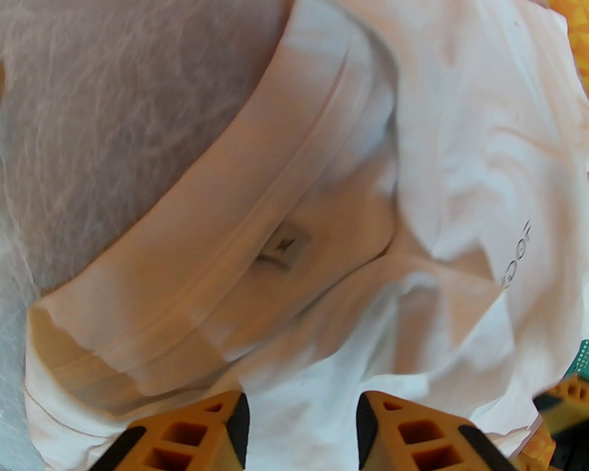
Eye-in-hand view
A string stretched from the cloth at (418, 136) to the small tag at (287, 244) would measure 6.5 centimeters.
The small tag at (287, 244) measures 1.1 centimeters across.
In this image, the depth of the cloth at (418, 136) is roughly 10.5 centimeters.
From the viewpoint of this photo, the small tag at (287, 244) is 9.5 centimeters away.
